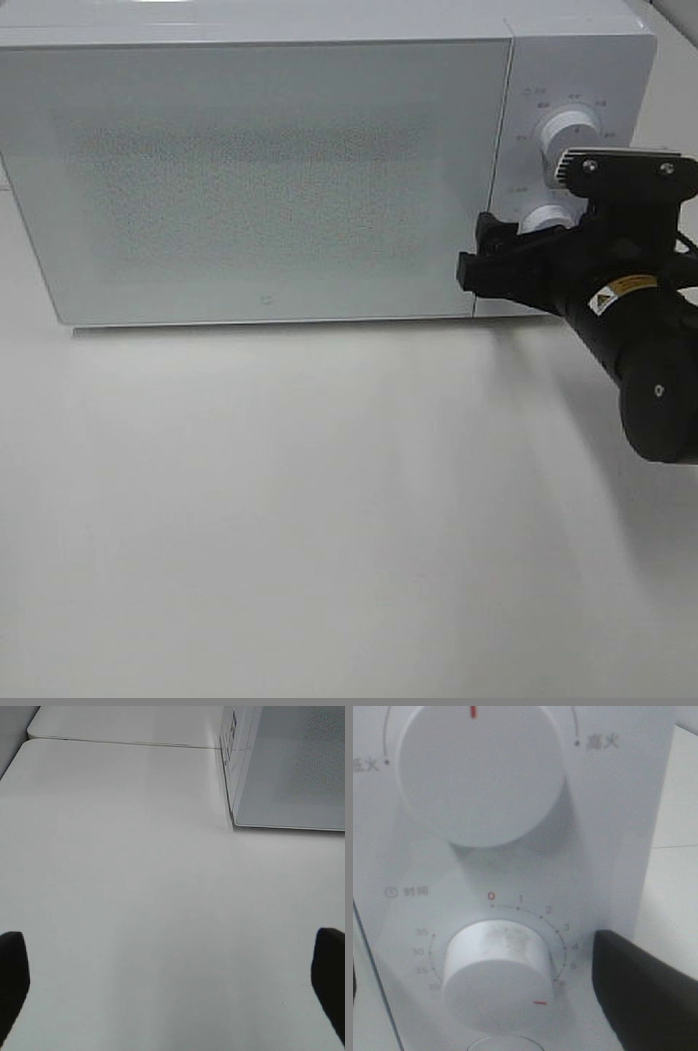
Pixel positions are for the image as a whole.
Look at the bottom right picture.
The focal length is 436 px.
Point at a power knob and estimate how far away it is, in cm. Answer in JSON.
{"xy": [480, 770], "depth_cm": 9.0}
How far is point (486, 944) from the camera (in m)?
0.131
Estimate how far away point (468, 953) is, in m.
0.132
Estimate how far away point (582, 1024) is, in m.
0.163
